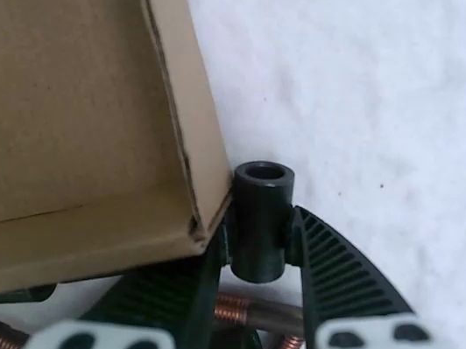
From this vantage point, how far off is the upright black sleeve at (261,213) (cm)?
11.3 centimeters.
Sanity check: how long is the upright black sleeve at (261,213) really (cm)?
3.8 centimeters.
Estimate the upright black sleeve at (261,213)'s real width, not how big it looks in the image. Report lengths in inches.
0.7 inches.
